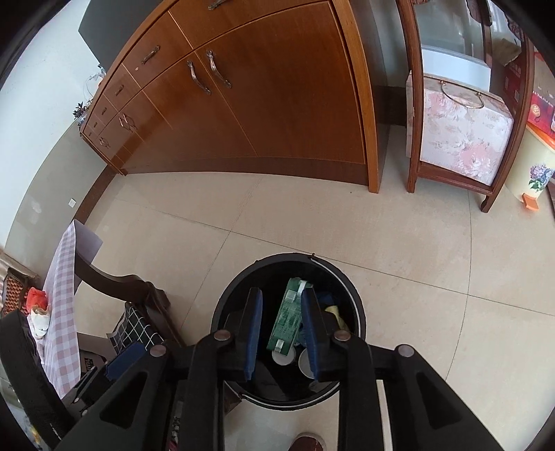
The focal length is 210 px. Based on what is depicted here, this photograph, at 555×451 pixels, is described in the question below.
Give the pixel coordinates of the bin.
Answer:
(236, 281)

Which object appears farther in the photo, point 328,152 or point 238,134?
point 238,134

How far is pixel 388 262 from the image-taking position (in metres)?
0.504

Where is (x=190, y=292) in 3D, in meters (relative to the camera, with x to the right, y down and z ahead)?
(-0.312, 0.189, 0.684)

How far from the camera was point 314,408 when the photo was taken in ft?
1.275

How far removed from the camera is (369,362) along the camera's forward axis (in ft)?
0.202

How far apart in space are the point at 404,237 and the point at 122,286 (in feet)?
2.815

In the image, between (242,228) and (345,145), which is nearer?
(345,145)

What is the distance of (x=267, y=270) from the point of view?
357 millimetres

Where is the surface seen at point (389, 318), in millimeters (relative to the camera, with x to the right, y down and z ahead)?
(264, 190, 438)

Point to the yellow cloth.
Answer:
(335, 311)

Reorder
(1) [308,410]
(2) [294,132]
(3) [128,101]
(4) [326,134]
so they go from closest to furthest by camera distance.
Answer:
1. (1) [308,410]
2. (4) [326,134]
3. (2) [294,132]
4. (3) [128,101]

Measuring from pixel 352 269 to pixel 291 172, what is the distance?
1.362ft

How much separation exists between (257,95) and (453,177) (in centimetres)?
59.1

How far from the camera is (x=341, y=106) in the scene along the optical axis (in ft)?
1.357

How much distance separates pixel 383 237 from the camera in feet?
1.780

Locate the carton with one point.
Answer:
[290,319]

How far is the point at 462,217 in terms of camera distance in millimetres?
464

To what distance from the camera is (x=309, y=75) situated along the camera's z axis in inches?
14.55

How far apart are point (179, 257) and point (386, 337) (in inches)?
30.11
